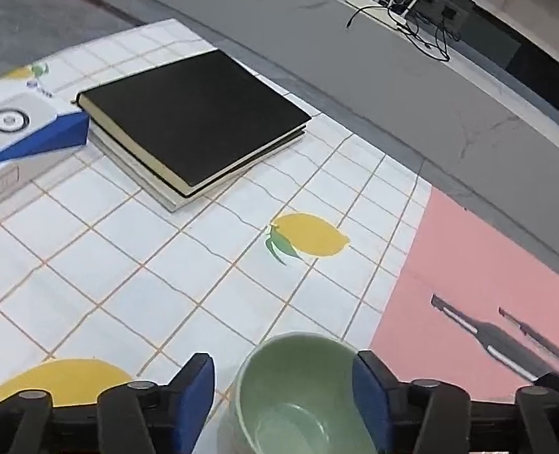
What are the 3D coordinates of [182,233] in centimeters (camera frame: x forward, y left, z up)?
(37.0, 7.3, -0.5)

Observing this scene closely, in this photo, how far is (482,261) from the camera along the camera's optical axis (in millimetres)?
514

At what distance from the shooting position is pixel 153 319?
309mm

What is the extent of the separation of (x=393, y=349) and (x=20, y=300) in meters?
0.272

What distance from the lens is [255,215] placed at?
416mm

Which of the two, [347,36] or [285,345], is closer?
[285,345]

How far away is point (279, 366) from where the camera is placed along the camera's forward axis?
0.278 metres

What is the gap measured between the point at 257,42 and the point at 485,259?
1.273m

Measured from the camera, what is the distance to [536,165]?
4.577ft

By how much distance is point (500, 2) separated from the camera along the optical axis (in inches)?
55.53

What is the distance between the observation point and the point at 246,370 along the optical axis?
250mm

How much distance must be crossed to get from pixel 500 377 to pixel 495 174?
3.998 ft

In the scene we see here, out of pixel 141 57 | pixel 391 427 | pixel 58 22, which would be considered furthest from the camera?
pixel 58 22

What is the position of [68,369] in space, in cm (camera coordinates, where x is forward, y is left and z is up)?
(26.2, 12.3, -8.2)

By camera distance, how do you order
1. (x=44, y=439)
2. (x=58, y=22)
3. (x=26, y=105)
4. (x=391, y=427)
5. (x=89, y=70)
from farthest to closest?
1. (x=58, y=22)
2. (x=89, y=70)
3. (x=26, y=105)
4. (x=391, y=427)
5. (x=44, y=439)

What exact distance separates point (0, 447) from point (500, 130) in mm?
1545

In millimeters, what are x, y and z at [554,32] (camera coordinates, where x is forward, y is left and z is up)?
(1376, -909, 658)

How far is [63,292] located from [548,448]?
0.292 meters

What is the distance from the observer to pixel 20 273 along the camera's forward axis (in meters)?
0.290

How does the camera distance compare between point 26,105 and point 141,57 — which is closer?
point 26,105

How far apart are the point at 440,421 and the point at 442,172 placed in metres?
1.544

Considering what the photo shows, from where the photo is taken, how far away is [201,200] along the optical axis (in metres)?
0.405

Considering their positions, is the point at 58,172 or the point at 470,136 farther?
the point at 470,136
